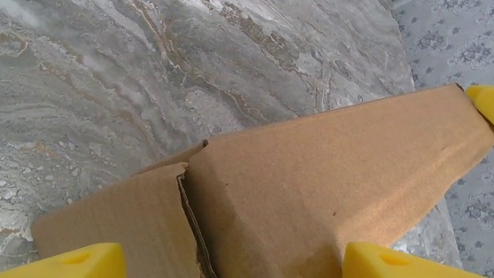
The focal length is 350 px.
> Teleop question: on the wrist feed, do I drive up or down to aim at the cardboard near [235, 237]? Reply in plain English.
To point straight at the cardboard near [235, 237], the robot's hand shifts in its camera picture up.
> I want to know how far the cardboard near [235, 237] is from the camera. Reply in plain English.
From where the picture was taken, the cardboard near [235, 237] is about 8.6 cm away.
